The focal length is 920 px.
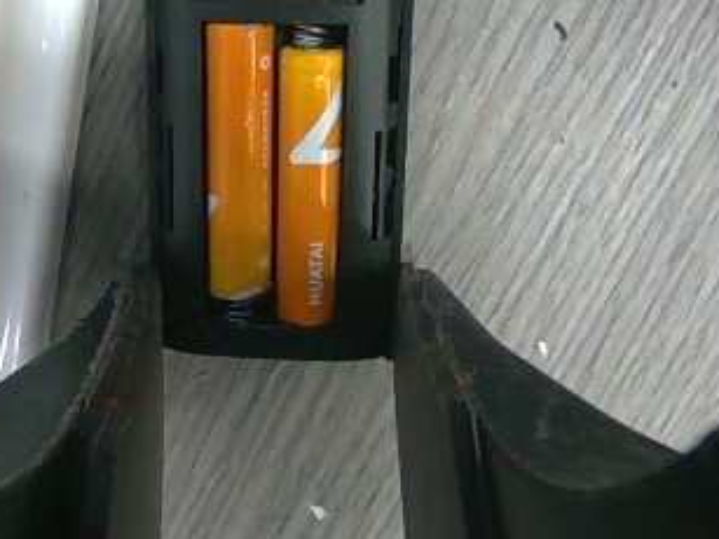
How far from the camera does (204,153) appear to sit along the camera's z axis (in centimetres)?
13.7

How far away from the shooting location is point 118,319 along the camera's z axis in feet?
0.381

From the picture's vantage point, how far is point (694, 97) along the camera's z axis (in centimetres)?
15.0

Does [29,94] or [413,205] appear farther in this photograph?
[413,205]

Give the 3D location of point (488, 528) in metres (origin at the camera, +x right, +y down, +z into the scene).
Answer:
(0.010, 0.020, 0.076)

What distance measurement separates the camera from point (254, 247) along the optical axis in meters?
0.138

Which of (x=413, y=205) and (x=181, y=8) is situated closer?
(x=181, y=8)

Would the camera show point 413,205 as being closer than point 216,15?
No

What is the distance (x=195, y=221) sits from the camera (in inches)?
5.43

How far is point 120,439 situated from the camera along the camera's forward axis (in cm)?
9.3

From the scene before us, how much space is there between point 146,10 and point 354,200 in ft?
0.138

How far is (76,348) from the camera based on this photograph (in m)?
0.106

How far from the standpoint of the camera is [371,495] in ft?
0.553

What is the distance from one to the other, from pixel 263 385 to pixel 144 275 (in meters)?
0.034

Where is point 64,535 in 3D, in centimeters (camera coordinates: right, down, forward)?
(-2.3, 2.1, 7.3)

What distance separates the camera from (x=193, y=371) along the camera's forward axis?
0.522 feet

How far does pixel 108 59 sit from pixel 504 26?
2.47 inches

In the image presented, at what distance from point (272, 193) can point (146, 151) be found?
2.4cm

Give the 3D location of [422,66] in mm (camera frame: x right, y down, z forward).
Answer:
(10, -32, 145)

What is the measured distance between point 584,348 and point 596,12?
5.7 centimetres

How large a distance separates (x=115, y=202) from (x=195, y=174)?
0.020 meters

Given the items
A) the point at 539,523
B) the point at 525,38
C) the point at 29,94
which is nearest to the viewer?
the point at 539,523

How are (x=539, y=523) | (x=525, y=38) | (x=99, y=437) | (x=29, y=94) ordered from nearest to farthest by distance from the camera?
(x=539, y=523) → (x=99, y=437) → (x=29, y=94) → (x=525, y=38)
